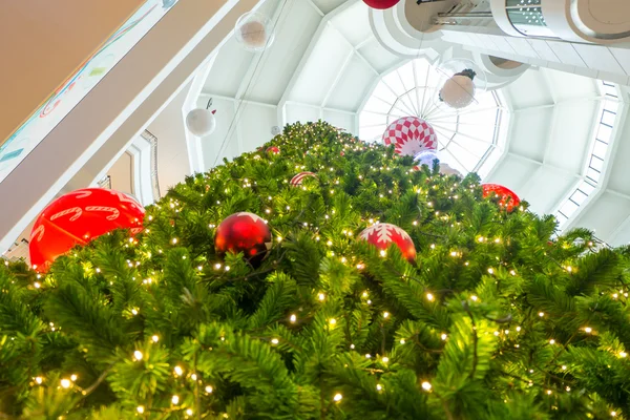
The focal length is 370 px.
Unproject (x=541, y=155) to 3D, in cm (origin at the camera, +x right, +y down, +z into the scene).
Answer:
(826, -197, 1361)

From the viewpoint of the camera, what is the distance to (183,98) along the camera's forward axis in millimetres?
9758

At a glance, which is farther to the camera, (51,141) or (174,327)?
(51,141)

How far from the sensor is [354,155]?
14.3 feet

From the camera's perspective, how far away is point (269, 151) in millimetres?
4285

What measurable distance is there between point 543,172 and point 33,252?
15.3 metres

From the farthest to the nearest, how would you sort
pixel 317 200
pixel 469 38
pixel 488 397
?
pixel 469 38
pixel 317 200
pixel 488 397

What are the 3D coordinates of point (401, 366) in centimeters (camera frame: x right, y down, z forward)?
(18, 33, 79)

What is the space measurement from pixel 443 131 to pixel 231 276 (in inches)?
603

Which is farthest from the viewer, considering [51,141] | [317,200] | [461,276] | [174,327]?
[51,141]

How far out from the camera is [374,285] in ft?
3.95

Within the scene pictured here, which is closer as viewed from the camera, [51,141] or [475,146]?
[51,141]

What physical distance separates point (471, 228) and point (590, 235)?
0.86m

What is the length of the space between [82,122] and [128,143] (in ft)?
5.50

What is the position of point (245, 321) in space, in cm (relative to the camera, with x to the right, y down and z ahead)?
(-17, 28, 92)

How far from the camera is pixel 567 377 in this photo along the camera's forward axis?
3.38ft

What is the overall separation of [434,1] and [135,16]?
6.91 metres

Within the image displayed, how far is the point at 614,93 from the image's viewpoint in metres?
10.6

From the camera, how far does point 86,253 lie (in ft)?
5.75

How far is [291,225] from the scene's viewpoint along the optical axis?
1.63m

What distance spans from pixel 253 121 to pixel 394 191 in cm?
1094

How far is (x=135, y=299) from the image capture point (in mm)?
941

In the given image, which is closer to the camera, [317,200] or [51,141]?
[317,200]
